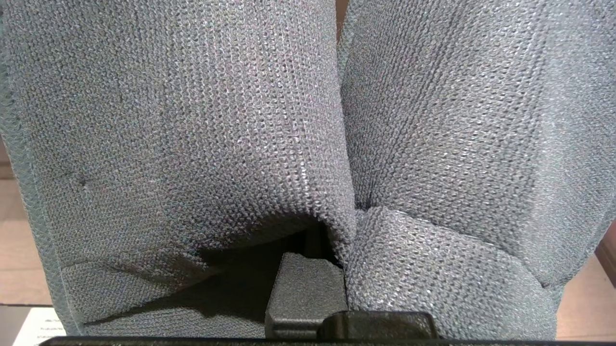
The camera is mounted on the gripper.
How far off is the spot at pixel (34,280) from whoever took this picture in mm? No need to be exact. approx. 684 mm
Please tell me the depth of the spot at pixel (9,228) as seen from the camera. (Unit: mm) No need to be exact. approx. 753 mm
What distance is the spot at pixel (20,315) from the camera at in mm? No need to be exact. approx. 422 mm
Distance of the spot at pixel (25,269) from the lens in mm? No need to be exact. approx. 698 mm
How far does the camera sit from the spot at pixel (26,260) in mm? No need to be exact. approx. 710 mm
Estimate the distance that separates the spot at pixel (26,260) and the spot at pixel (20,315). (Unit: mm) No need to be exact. approx. 386 mm
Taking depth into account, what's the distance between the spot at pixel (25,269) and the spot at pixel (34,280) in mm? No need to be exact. approx. 41 mm
